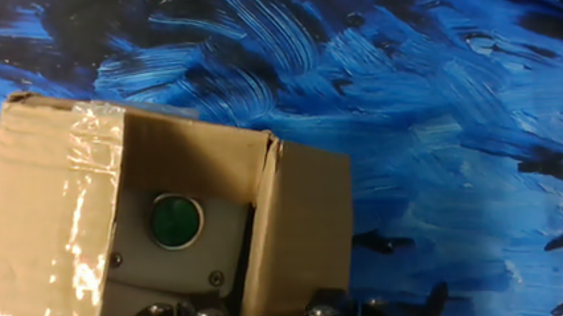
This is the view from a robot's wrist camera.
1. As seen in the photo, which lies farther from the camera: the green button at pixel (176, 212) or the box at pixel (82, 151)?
The green button is deeper.
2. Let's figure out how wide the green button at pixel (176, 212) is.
Something like 2.5 centimetres.
